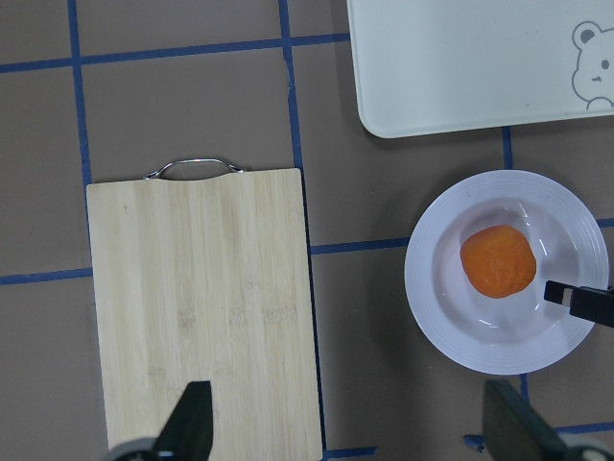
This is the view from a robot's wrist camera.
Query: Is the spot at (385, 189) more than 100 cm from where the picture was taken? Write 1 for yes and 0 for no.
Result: 0
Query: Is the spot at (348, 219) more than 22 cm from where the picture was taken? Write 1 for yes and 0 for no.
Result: 1
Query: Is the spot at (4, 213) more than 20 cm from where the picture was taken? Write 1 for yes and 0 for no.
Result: 1
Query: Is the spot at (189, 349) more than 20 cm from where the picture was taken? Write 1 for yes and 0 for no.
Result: 1
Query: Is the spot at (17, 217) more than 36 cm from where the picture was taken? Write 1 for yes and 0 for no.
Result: 1
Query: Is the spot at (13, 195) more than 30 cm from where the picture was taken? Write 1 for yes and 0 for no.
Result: 1
